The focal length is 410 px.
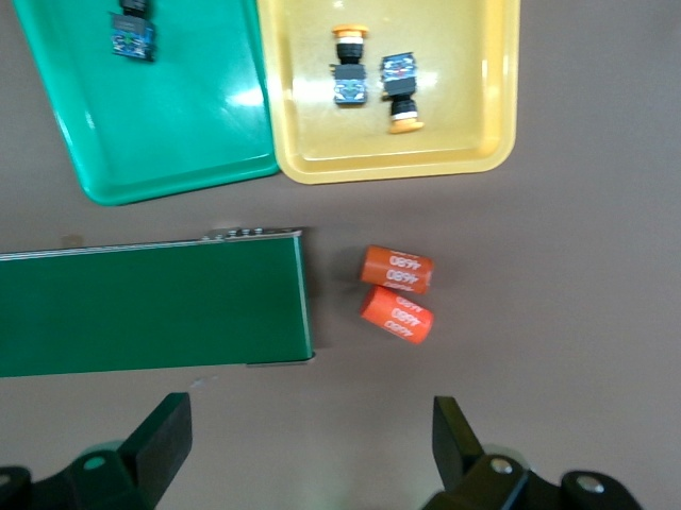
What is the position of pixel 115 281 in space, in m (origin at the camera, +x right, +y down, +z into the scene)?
(-0.260, 0.028, 0.467)

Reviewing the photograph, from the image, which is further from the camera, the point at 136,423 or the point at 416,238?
the point at 136,423

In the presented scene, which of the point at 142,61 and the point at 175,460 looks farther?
the point at 142,61

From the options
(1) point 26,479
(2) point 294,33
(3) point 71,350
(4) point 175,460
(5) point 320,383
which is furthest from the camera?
(5) point 320,383

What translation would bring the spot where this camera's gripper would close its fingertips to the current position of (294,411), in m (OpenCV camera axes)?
(-0.060, 0.164, 0.428)

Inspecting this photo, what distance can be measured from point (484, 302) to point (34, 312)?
0.55 meters

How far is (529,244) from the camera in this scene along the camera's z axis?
51.2 cm

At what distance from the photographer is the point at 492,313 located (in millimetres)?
540

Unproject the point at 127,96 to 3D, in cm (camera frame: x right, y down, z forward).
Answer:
(-25.2, -18.8, 47.7)

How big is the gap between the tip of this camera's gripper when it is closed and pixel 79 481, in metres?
0.08

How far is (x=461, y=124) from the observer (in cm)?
47.4

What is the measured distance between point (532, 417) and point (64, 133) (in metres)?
0.70

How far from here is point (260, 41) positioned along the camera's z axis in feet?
1.45

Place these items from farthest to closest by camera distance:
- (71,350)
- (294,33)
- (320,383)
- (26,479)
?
1. (320,383)
2. (71,350)
3. (294,33)
4. (26,479)

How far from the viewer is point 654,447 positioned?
1.938 ft

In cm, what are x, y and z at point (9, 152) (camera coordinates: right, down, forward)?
(-41.0, -12.8, 50.1)

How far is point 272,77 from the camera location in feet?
1.46

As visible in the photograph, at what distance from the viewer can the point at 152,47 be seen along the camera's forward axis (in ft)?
1.50

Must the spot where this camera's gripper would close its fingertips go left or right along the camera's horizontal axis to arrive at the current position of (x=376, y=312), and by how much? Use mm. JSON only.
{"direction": "right", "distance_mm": 51}

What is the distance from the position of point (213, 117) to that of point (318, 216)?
6.66 inches

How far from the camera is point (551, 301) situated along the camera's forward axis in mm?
532

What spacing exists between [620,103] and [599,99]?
0.03 metres

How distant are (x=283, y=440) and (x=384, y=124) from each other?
1.526ft

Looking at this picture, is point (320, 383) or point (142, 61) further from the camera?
point (320, 383)

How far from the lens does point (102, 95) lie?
47.7 cm

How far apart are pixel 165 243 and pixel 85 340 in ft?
0.52

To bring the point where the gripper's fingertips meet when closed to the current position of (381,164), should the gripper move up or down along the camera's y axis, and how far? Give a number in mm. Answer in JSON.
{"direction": "up", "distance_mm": 166}
